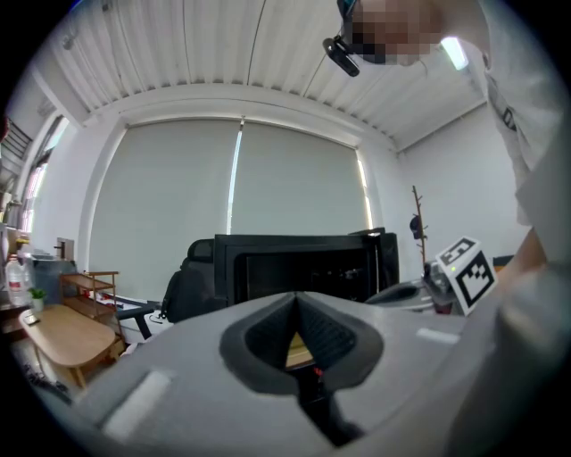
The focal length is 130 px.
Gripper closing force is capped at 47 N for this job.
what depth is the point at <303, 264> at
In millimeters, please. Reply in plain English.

Along the camera's viewing axis, the point at <303, 264> is 547 millimetres out.

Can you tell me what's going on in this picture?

A fisheye view past a dark gripper shows a bright room with large closed blinds, a black office chair, a wooden table, and a person leaning in at the right with a device strapped to their head.

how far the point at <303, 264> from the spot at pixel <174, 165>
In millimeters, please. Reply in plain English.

The spot at pixel <174, 165> lies at a distance from the point at <303, 264> of about 1572 millimetres.

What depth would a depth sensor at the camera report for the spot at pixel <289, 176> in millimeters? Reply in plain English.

The distance from the camera to the spot at pixel <289, 176> is 1419 millimetres.

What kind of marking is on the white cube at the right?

It has blocky black-and-white square patterns, like printed tracking markers.

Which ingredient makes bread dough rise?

Yeast

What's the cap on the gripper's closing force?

47 N

